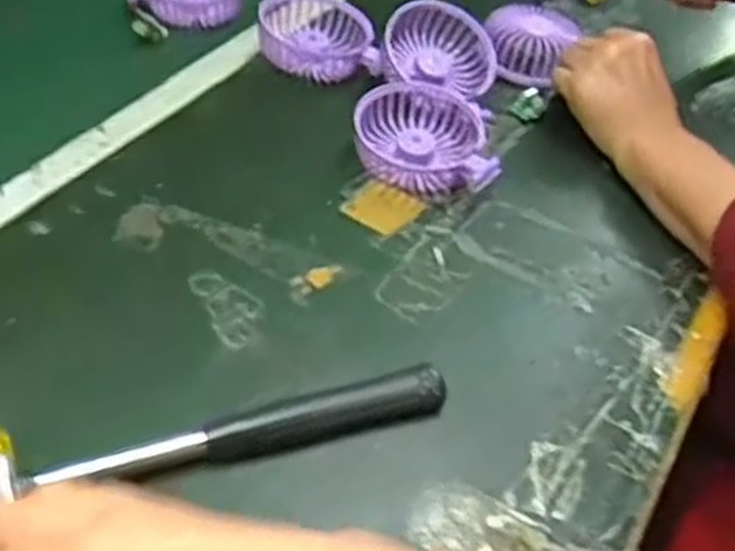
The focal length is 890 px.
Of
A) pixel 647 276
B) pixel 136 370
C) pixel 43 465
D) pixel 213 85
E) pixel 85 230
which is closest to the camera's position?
pixel 43 465

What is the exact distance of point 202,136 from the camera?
0.630 m

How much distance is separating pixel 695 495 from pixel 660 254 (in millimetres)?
333

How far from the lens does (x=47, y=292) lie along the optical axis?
507 mm

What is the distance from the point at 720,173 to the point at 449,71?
22.7cm

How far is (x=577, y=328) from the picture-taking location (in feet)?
1.840

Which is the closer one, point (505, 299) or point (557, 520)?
point (557, 520)

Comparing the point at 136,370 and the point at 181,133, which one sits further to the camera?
the point at 181,133

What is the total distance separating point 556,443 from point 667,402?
79mm

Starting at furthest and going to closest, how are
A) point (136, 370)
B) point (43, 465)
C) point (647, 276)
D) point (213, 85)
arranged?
point (213, 85) > point (647, 276) > point (136, 370) > point (43, 465)

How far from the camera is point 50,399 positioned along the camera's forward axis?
18.18 inches

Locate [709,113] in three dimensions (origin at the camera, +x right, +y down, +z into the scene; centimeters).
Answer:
(28.7, -13.6, 74.4)

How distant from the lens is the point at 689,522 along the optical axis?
0.867m

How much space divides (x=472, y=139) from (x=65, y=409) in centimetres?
34.0

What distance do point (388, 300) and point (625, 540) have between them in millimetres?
190

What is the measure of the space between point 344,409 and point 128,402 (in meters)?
0.113

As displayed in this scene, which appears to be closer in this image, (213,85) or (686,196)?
(686,196)

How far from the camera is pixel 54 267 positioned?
0.520 m

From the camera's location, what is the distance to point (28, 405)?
458mm

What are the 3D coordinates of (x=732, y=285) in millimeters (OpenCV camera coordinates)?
(227, 6, 555)

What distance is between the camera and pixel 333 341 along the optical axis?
0.516 metres

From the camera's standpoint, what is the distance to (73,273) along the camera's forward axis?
1.703ft

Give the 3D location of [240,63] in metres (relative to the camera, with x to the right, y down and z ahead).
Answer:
(-0.099, -0.166, 0.692)
